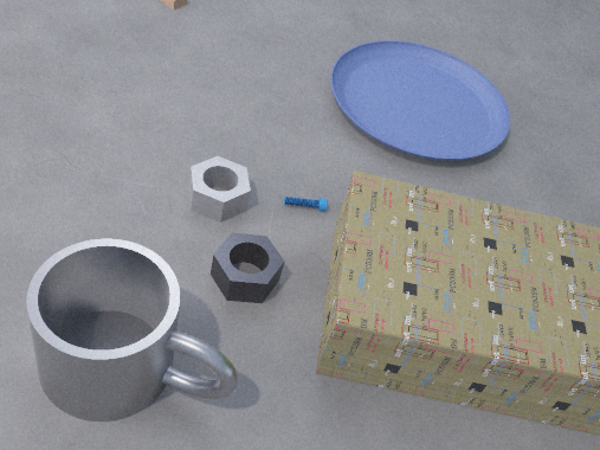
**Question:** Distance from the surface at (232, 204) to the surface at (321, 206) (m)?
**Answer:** Roughly 0.07 metres

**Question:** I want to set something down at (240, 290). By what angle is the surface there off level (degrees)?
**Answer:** Roughly 90°

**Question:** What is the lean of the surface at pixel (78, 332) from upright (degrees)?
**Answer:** Roughly 90°

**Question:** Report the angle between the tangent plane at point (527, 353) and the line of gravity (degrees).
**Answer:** Roughly 90°

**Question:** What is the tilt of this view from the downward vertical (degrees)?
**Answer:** Roughly 43°

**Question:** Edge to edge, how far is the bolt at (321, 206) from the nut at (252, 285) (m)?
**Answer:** Roughly 0.05 metres

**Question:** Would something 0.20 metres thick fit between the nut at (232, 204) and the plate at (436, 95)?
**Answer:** No

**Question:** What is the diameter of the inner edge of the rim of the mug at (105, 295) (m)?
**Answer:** Roughly 0.06 metres

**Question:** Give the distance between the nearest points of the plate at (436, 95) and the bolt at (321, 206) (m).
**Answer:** Roughly 0.08 metres

